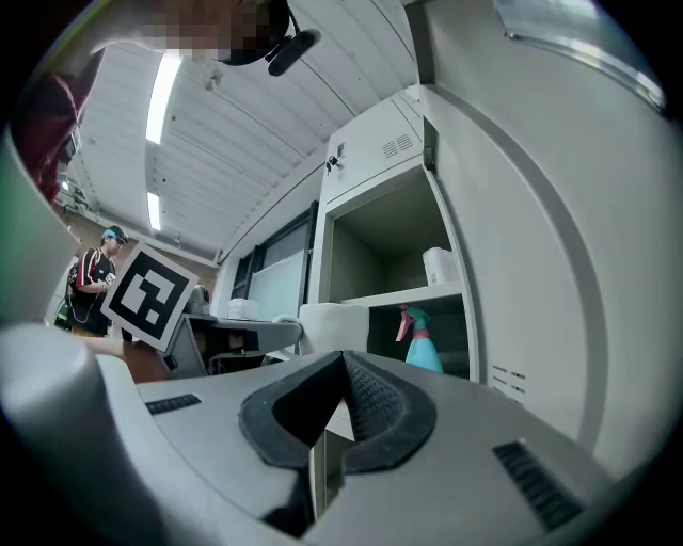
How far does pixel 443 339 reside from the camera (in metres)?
0.491

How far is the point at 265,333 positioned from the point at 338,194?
0.359 metres

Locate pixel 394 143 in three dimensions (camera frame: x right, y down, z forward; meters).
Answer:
(0.123, -0.307, 0.318)

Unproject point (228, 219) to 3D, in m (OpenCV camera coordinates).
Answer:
(-2.117, -0.974, 2.565)

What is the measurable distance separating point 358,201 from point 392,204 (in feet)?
0.272

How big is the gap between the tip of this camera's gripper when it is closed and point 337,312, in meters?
0.089

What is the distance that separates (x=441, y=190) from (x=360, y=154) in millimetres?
279

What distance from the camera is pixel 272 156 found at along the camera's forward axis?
159.9 centimetres

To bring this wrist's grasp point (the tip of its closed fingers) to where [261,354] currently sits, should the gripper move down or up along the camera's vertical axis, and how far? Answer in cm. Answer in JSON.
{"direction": "down", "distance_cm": 3.0}

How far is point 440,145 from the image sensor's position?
0.185m

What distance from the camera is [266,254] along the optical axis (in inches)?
112.91

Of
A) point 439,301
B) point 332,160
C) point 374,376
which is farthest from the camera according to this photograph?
point 332,160

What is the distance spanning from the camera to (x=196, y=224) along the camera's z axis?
259.1cm

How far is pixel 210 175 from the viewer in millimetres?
1677

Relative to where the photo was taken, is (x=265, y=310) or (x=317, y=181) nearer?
(x=317, y=181)

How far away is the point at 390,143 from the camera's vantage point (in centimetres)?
32.6

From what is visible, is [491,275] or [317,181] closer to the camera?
[491,275]

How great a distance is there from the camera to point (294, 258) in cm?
199.4

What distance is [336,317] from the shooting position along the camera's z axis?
0.193 meters

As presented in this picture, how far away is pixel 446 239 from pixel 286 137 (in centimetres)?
189.4

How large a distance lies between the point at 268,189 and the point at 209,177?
893 mm

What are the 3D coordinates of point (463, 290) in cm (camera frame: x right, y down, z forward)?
(14.3, 2.3, 16.5)

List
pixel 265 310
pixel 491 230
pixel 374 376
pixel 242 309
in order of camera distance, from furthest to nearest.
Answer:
pixel 265 310 > pixel 242 309 > pixel 491 230 > pixel 374 376

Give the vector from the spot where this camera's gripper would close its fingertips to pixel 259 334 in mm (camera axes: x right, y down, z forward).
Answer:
(-75, 9, 37)

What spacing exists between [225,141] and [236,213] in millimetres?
1359

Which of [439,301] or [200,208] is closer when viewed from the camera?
[439,301]

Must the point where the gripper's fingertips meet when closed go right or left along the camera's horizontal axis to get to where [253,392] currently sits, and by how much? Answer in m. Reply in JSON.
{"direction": "left", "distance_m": 0.031}
